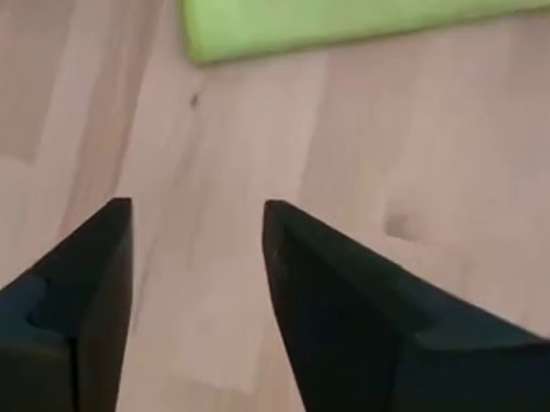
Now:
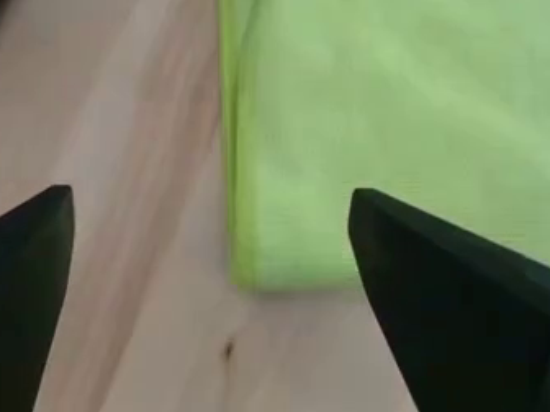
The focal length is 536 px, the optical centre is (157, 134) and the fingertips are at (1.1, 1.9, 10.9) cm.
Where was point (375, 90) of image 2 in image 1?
out of view
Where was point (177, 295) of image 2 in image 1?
[160, 76]
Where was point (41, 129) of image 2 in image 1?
out of view
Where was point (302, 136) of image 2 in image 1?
out of view
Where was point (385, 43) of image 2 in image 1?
out of view
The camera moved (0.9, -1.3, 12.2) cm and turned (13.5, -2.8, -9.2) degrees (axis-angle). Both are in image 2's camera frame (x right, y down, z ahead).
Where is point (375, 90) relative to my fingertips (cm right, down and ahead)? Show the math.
In image 1: out of view, so can't triangulate
Depth ~ 18.8 cm
Right of the camera = (x - centre x) * depth / focal length = (375 - 157) * 18.8 / 536 = 7.6 cm
Down from the camera = (y - centre y) * depth / focal length = (90 - 134) * 18.8 / 536 = -1.5 cm
From the fingertips = (right, down, depth) - fingertips = (7.6, -1.5, 18.8) - (1.1, 1.9, 10.9) = (6.5, -3.4, 7.9) cm
Between the fingers? no
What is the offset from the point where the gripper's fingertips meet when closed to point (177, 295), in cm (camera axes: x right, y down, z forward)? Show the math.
In image 1: (160, 76)
Lens distortion: small
Corrected for the turn = (160, 76) rotated by (-13.5, 2.8, 9.2) degrees = (185, 206)
Disparity in y = 206 - 295 = -89 px
Pixels from centre = 206 - 134 = 72 px
Depth = (focal length * move down - pixels from centre * move ahead) / disparity = (536 * (-1.3) - 72 * 12.2) / (-89) = (-696.8 - 878.4) / (-89) = -1575.2 / (-89) = 17.7 cm
Right of the camera = (x - centre x) * depth / focal length = (177 - 157) * 17.7 / 536 = 0.7 cm
Down from the camera = (y - centre y) * depth / focal length = (295 - 134) * 17.7 / 536 = 5.3 cm
From the fingertips = (right, down, depth) - fingertips = (0.7, 5.3, 17.7) - (1.1, 1.9, 10.9) = (-0.4, 3.4, 6.8) cm
Between the fingers? no
